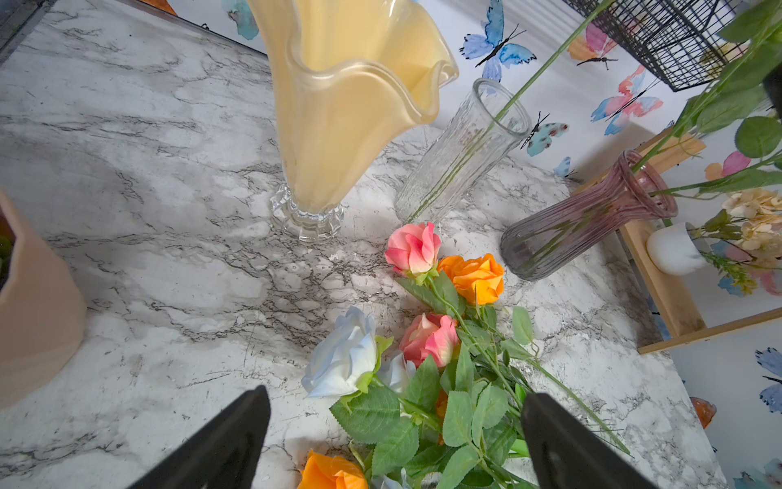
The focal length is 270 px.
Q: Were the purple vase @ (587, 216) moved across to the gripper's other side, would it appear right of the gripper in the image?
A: no
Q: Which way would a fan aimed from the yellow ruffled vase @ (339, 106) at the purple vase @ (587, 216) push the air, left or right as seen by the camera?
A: right
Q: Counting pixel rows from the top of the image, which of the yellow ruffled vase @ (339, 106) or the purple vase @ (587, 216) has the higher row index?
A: the purple vase
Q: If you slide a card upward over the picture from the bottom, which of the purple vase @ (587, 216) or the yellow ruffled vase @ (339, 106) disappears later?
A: the yellow ruffled vase
